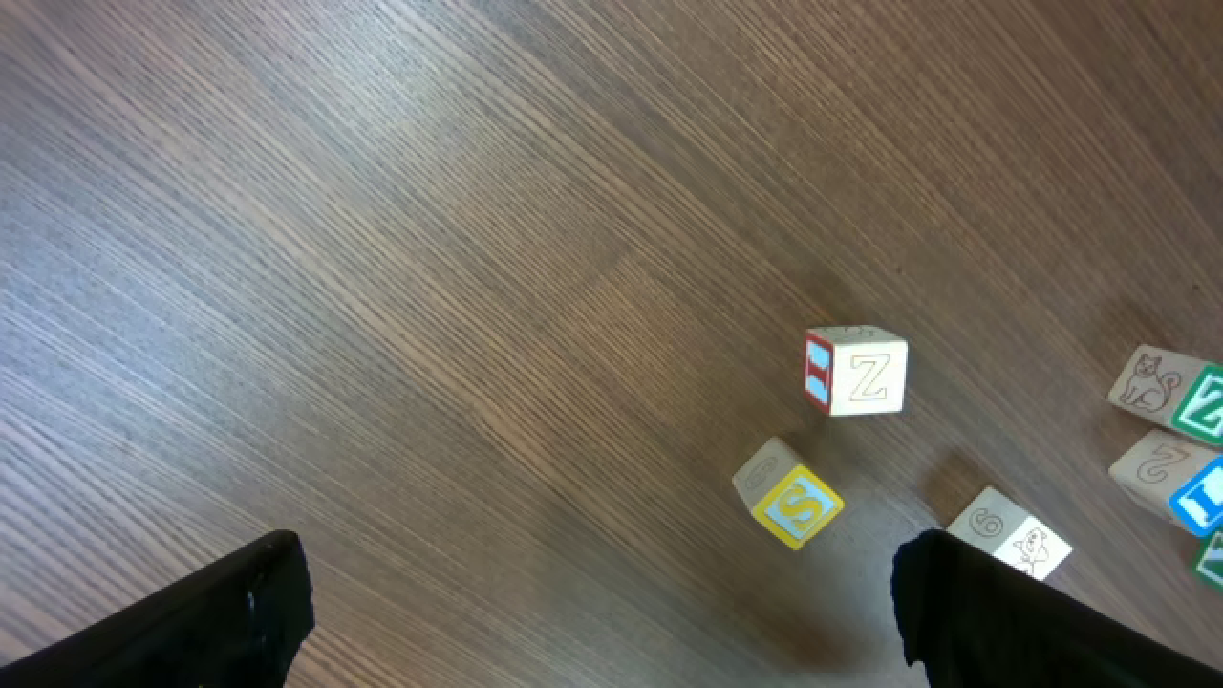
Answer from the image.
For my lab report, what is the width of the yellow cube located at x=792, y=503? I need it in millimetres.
40 mm
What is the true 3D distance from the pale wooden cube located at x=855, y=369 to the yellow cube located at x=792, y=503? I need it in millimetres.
60 mm
